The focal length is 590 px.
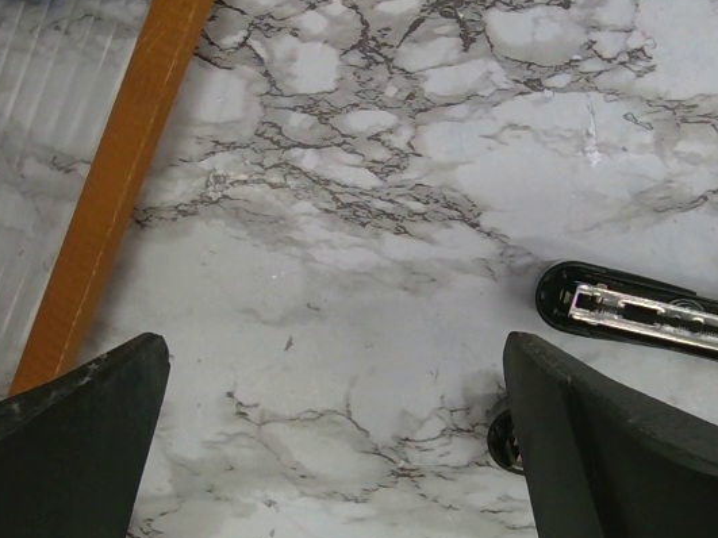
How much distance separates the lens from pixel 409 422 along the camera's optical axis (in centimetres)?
25.6

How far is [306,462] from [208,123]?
15.4 centimetres

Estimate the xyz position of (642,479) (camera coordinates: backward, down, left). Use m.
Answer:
(-0.079, 0.029, -0.039)

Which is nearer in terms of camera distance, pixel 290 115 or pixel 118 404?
pixel 118 404

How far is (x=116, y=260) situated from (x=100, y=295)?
0.059ft

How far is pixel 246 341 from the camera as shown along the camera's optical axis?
25.8 cm

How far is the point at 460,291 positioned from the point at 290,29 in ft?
0.426

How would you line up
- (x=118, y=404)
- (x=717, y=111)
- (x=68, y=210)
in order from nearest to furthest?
(x=118, y=404)
(x=717, y=111)
(x=68, y=210)

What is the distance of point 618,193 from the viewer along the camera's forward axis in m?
0.237

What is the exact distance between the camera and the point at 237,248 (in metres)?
0.254

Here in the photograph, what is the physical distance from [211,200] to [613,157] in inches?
6.62

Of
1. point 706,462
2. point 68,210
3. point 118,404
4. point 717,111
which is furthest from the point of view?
point 68,210

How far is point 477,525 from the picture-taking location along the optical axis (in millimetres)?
258

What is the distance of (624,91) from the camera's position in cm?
23.3

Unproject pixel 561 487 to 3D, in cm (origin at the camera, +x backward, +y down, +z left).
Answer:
(-10.9, 4.1, -3.8)

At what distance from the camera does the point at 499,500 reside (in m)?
0.256

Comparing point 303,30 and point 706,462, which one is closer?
point 706,462

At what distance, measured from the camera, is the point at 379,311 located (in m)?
0.251

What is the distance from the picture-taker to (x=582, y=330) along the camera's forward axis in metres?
0.220

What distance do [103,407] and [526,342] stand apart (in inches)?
3.59

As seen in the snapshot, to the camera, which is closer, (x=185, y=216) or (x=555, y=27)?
(x=555, y=27)

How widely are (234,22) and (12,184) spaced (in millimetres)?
121

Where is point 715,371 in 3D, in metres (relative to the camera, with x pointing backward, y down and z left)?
(-0.241, 0.043, -0.149)
